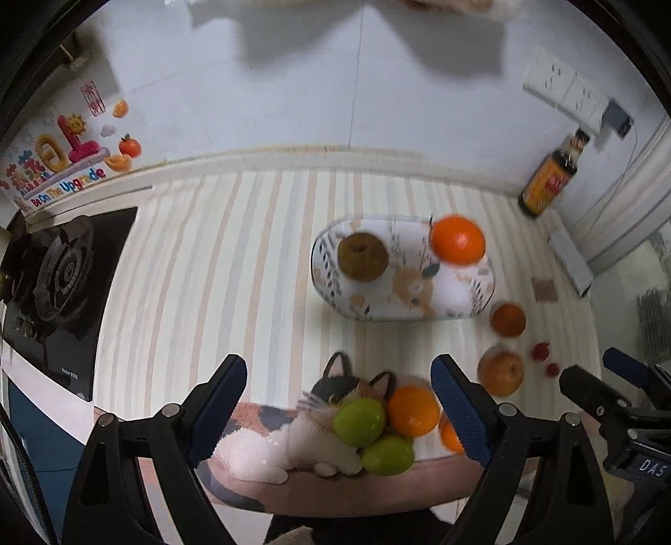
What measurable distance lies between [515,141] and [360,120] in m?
0.298

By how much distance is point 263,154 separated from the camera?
409mm

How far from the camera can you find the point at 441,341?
0.333 m

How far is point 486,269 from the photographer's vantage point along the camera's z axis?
0.355m

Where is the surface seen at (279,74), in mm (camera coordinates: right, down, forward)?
(-84, -304, 273)

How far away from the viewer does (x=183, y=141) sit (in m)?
0.363

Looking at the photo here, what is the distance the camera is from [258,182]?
1.419ft

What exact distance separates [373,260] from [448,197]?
249 mm

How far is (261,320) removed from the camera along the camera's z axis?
33.6 centimetres

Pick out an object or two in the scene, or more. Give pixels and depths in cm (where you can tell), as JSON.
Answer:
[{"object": "brown pear", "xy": [362, 257], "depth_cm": 31.5}, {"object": "colourful sticker", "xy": [63, 164]}, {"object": "oval patterned tray", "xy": [457, 294], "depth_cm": 35.4}, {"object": "large orange", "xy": [457, 239], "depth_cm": 31.8}, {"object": "striped worktop", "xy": [235, 260], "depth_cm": 36.9}, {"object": "gas hob", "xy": [59, 277]}]

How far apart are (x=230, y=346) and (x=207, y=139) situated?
363 millimetres

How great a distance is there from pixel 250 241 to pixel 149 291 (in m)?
0.195

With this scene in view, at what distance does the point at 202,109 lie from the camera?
12.16 inches

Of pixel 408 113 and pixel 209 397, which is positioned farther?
pixel 408 113

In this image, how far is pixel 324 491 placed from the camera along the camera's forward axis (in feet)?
0.814

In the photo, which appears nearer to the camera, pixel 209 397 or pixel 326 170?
pixel 209 397

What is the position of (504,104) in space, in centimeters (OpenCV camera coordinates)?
(27.5, -29.7, 27.8)

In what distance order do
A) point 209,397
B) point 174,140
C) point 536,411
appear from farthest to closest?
1. point 174,140
2. point 536,411
3. point 209,397
